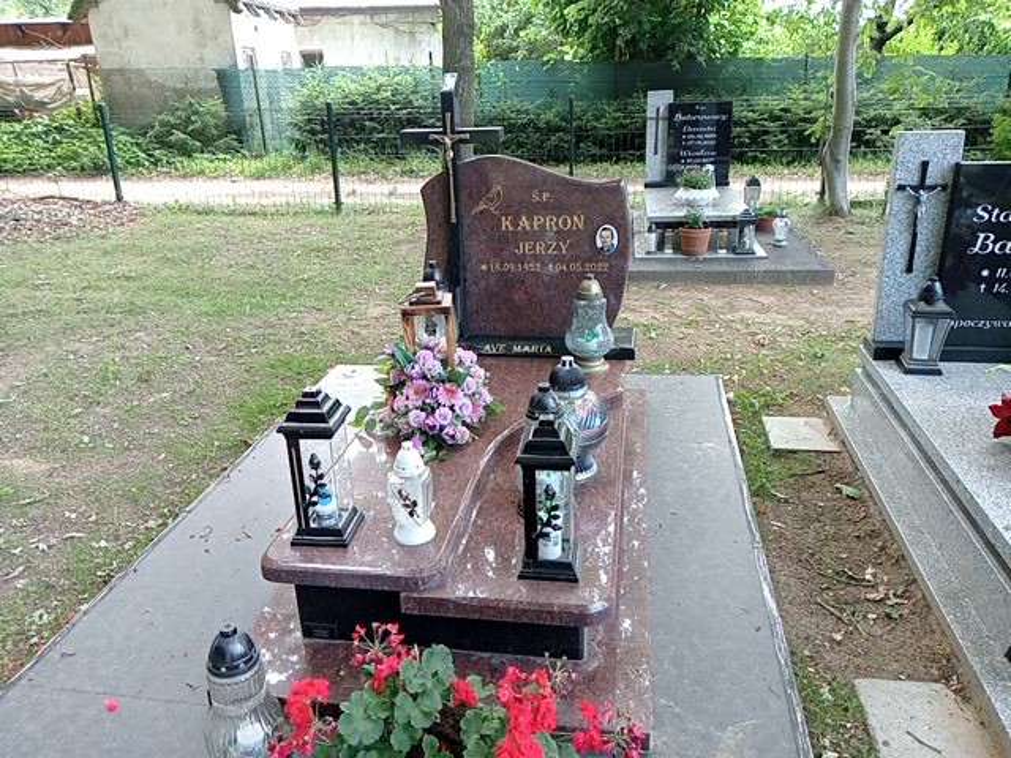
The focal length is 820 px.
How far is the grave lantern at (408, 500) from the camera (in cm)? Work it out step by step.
Opposite edges: (407, 441), (414, 546)
Actual size ~ 26.4 cm
Size in the image = sqrt((414 - 407)**2 + (546 - 441)**2) = 105 px
Distance from the camera = focal length * actual size / size in the image = 820 * 26.4 / 105 = 206.2 cm
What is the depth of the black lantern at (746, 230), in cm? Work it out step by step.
Opposite edges: (746, 207), (744, 254)
Actual size ~ 33.1 cm
Size in the image = sqrt((746 - 744)**2 + (254 - 207)**2) = 47 px
Distance from the camera = focal length * actual size / size in the image = 820 * 33.1 / 47 = 577.5 cm
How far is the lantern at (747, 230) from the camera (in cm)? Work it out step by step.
Opposite edges: (747, 206), (745, 254)
Actual size ~ 33.4 cm
Size in the image = sqrt((747 - 745)**2 + (254 - 206)**2) = 48 px
Distance from the camera = focal length * actual size / size in the image = 820 * 33.4 / 48 = 570.6 cm
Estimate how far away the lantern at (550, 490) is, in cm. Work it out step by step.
Opposite edges: (544, 418), (548, 580)
Actual size ~ 38.7 cm
Size in the image = sqrt((548 - 544)**2 + (580 - 418)**2) = 162 px
Distance from the camera = focal length * actual size / size in the image = 820 * 38.7 / 162 = 195.9 cm
